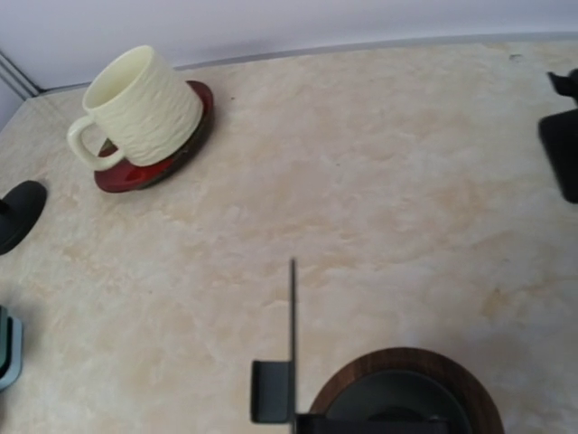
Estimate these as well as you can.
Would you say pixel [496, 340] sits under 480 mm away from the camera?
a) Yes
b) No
a) Yes
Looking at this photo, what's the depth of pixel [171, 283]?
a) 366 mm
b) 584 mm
a) 366 mm
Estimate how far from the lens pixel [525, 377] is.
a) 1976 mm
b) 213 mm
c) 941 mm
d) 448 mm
b) 213 mm
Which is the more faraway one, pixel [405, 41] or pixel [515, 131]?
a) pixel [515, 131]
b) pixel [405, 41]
b) pixel [405, 41]
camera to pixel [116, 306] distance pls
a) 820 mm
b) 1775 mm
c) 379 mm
c) 379 mm
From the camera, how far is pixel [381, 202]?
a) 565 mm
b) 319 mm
b) 319 mm
